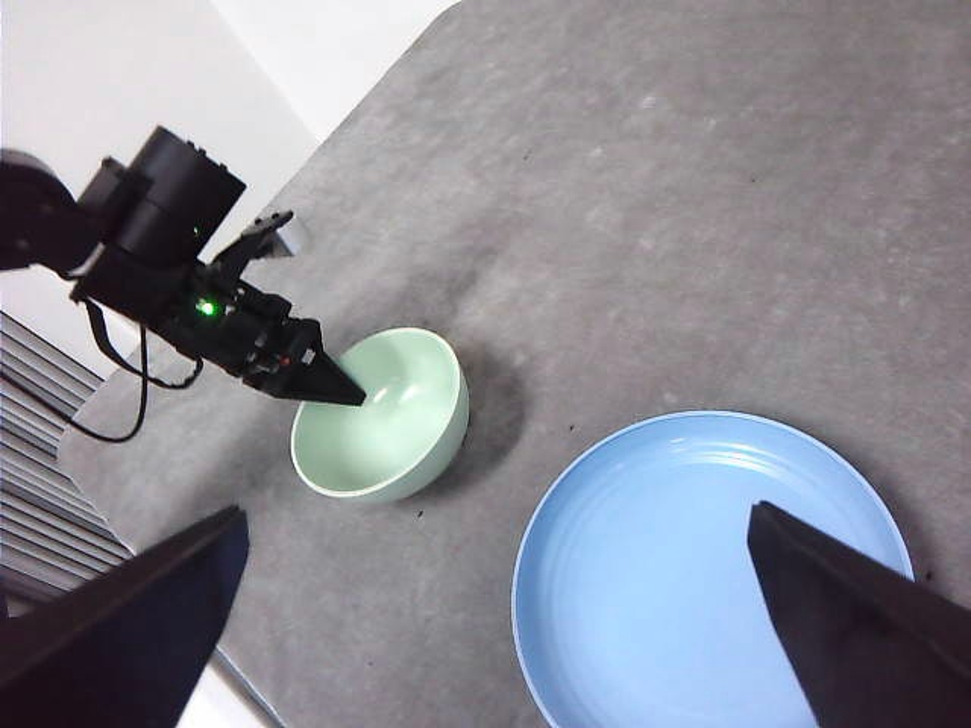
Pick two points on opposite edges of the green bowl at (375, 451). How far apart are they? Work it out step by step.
Actual size ≈ 13.2 cm
Edge pixels: (325, 493), (448, 346)
Size in pixels = √((448 - 325)² + (493 - 346)²) = 192 px
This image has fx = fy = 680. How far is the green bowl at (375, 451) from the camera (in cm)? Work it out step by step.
Distance from the camera = focal length · actual size / size in pixels = 680 · 13.2 / 192 = 46.8 cm
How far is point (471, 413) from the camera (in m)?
0.509
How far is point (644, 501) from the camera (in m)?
0.406
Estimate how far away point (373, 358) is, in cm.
53.1
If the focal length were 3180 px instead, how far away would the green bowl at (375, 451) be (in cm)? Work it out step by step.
Distance from the camera = focal length · actual size / size in pixels = 3180 · 13.2 / 192 = 218.6 cm
